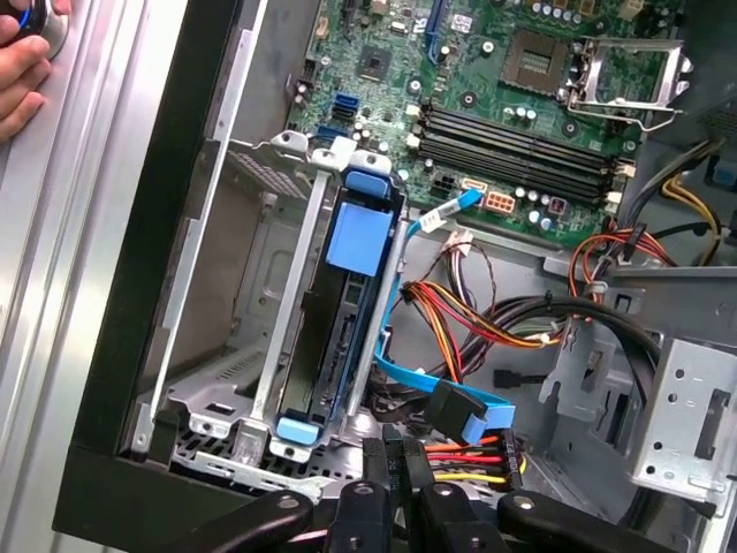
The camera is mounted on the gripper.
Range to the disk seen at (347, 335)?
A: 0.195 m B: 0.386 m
A: 0.195 m

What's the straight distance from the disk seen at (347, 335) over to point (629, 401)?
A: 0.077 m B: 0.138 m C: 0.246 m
C: 0.246 m

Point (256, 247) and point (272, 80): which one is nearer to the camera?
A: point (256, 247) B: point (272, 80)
B: point (272, 80)

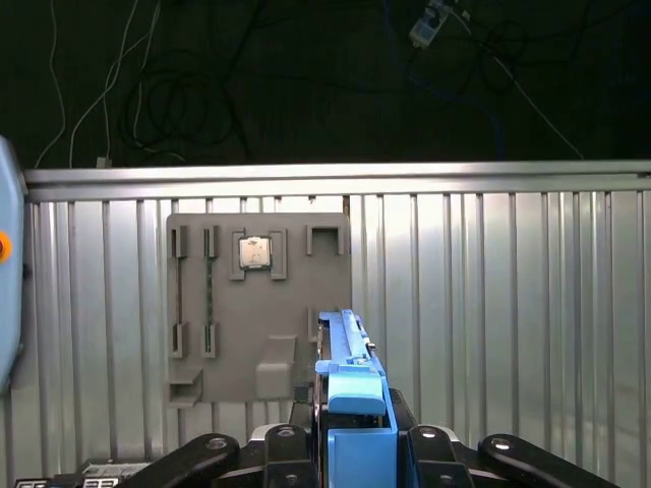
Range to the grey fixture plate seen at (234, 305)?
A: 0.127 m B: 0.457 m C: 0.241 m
B: 0.457 m

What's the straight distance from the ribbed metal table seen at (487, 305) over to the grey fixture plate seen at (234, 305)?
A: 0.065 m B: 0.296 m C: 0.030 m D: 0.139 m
B: 0.296 m

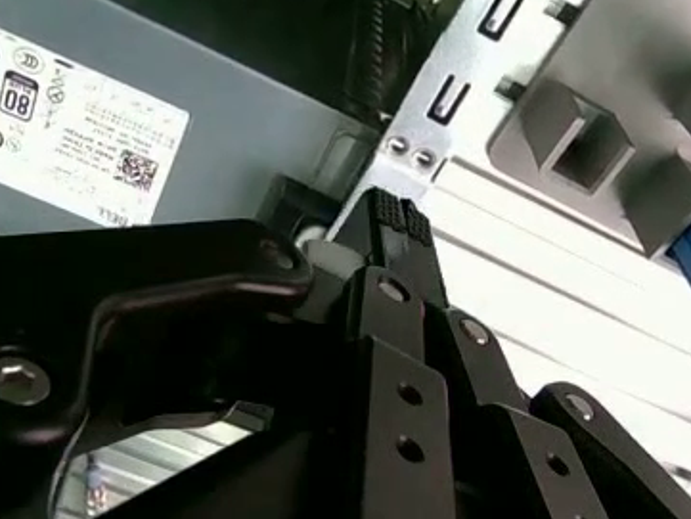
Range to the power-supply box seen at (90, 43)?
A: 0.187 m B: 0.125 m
A: 0.187 m

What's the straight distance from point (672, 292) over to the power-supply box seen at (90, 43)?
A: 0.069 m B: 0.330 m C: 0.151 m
B: 0.330 m

